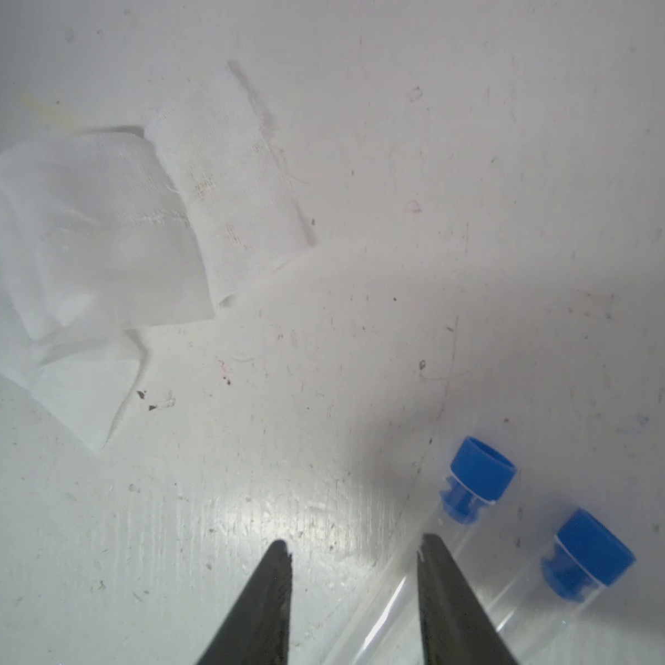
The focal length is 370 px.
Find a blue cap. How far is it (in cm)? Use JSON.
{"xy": [483, 469], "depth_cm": 10.9}
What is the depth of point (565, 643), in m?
0.106
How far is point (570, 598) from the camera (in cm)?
10.5
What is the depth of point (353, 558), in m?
0.122
